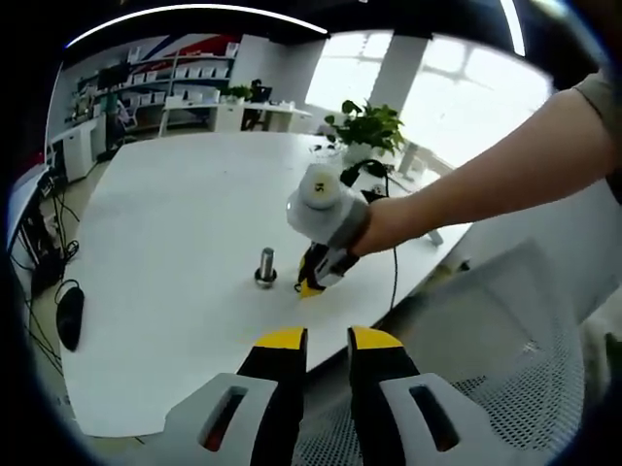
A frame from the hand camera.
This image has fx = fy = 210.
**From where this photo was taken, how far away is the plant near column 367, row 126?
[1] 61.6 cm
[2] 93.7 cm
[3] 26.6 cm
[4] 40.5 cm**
[2] 93.7 cm

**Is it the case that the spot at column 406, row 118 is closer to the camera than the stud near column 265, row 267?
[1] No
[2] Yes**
[1] No

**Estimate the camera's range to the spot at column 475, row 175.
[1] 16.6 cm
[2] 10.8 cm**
[1] 16.6 cm

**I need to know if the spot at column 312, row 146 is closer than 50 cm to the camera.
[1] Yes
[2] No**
[2] No

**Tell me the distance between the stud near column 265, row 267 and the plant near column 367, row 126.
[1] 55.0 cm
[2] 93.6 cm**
[2] 93.6 cm

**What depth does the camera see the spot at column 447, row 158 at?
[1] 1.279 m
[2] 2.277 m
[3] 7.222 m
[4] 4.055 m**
[2] 2.277 m

